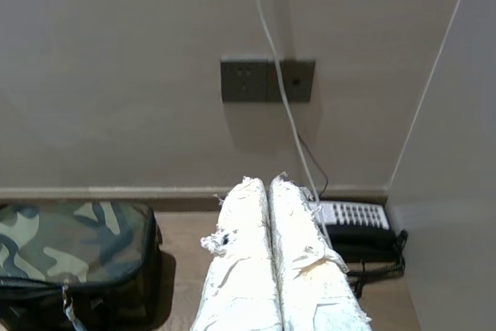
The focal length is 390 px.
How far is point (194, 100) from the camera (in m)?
0.77
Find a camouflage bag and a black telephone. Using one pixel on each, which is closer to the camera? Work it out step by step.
Camouflage bag: at (62, 277), depth ≈ 67.6 cm
Black telephone: at (365, 239), depth ≈ 86.3 cm
Compare the depths: 67.6 < 86.3
Closer to the camera: camouflage bag
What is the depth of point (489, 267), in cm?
56.2
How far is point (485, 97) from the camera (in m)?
0.57
